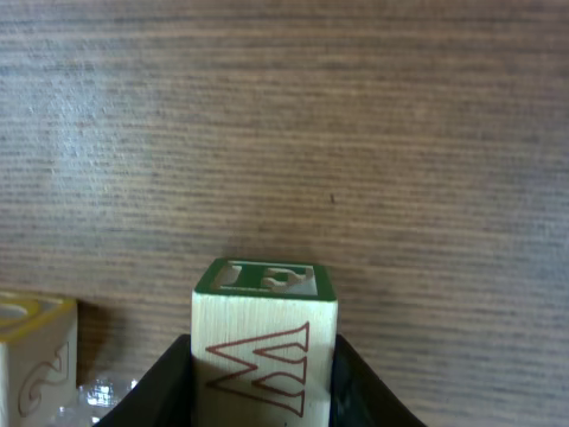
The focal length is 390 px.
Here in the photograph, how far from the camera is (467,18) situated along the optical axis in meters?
0.096

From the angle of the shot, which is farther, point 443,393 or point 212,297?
point 443,393

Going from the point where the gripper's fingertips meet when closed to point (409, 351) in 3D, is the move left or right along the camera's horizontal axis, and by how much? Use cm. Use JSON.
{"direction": "right", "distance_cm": 4.0}

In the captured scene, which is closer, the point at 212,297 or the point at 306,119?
the point at 212,297

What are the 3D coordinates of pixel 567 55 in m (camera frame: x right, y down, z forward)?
(0.068, -0.038, 0.096)

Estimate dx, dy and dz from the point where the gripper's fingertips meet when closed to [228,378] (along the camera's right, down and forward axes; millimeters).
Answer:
(-6, 1, -13)

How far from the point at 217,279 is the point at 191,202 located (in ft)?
0.087

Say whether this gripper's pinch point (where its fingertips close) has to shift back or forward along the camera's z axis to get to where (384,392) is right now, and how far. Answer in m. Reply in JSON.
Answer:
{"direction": "back", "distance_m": 0.029}

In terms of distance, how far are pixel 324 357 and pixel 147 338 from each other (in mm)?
58

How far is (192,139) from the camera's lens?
103 mm

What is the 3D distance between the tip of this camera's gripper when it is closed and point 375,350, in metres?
0.034

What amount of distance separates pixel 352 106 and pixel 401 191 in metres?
0.026

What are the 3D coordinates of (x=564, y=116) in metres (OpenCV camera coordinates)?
(0.069, -0.024, 0.098)

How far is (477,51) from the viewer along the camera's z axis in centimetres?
9.7

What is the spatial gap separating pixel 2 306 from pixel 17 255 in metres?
0.017

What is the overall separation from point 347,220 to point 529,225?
1.81 inches

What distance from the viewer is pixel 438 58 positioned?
0.321 feet

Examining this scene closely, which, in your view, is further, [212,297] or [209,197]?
[209,197]

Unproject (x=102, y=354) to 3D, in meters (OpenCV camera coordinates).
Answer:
(-0.055, 0.043, 0.113)

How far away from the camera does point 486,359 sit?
4.22 inches

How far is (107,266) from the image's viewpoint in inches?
4.29

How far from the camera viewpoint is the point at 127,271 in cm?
10.9

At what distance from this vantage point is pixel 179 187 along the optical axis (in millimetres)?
105

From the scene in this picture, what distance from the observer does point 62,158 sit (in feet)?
0.346

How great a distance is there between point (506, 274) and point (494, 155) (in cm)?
3.1
